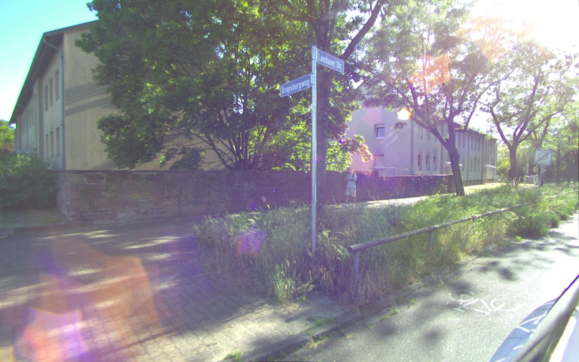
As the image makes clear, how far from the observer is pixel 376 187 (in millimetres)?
16153

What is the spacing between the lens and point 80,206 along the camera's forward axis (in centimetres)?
745

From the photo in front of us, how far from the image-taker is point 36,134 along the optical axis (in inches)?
800

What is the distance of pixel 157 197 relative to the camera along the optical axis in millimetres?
8662

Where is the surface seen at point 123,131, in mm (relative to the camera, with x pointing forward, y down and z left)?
(10309, -1527, 5586)

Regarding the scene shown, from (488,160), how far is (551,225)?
4218cm

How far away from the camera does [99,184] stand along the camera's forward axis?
7.71 meters

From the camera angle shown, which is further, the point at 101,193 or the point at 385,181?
the point at 385,181

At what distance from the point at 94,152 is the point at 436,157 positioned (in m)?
29.2

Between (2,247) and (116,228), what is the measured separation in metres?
2.10

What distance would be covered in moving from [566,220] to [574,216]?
2.53 metres

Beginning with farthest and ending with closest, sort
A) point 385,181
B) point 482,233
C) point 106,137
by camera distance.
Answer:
point 385,181, point 106,137, point 482,233

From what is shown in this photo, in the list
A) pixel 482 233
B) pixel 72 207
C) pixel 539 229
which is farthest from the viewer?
pixel 539 229

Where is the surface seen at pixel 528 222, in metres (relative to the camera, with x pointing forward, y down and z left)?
(8.62, 1.25, -6.99)

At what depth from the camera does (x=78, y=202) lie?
7426mm

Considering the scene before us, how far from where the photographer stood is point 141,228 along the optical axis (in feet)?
24.6

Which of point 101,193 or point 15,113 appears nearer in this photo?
point 101,193

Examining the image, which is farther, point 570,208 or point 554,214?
point 570,208

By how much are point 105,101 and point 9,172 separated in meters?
7.05

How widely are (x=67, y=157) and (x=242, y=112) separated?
945 centimetres

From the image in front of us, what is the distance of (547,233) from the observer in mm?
8224

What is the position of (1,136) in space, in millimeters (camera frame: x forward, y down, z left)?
(44359, -5866, 42123)

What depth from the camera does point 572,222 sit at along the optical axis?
9976 millimetres
